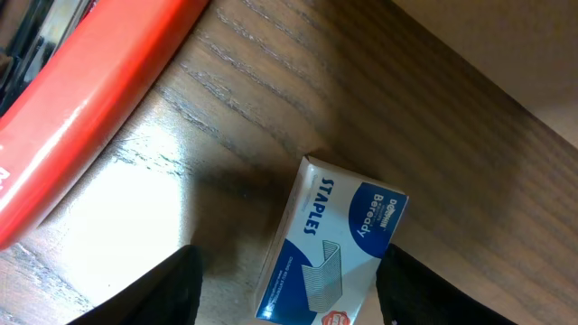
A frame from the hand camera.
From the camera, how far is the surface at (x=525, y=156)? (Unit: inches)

4.1 inches

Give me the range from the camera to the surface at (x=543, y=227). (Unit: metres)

0.110 metres

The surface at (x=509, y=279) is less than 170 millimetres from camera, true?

yes

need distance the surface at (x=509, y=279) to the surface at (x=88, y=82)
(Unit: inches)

6.1 inches

